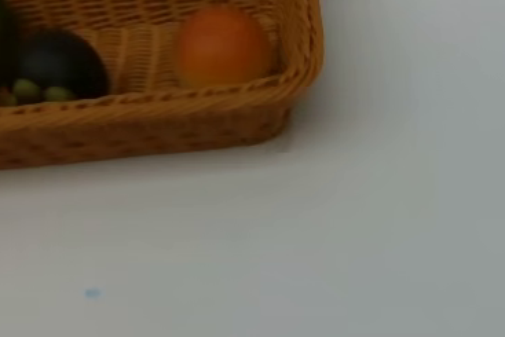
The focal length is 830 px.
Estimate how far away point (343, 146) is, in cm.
55.1
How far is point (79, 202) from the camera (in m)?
0.532
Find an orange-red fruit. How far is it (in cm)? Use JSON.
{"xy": [224, 48], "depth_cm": 54.1}
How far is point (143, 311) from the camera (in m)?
0.466
